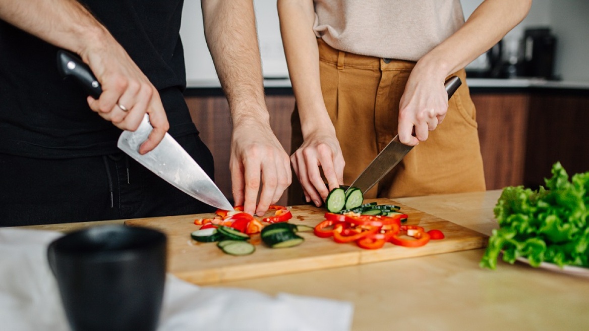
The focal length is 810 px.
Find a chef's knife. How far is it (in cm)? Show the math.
Position in the image: (162, 154)
Edges: (57, 56), (232, 209)
Span in the image = √((232 − 57)² + (209 − 56)²) = 232 px
Physical span ≈ 31.0 cm
Depth = focal length × physical span / span in the image = 810 × 31.0 / 232 = 108.2 cm
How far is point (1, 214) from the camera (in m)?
1.088
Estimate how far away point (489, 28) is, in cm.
120.8
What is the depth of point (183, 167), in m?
1.080
